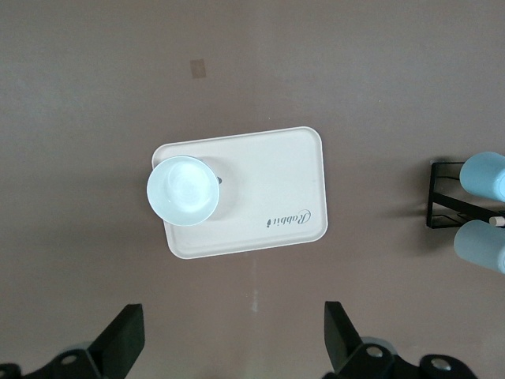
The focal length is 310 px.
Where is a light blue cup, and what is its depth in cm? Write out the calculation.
Pixel: (483, 173)
Edges: (482, 152), (482, 197)
Apparent span = 197 − 152 = 45 px
Real span ≈ 7.5 cm
Distance from the camera = focal length × real span / apparent span = 310 × 7.5 / 45 = 51.7 cm
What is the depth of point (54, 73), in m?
0.512
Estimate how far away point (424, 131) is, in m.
0.571
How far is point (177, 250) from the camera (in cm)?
59.1
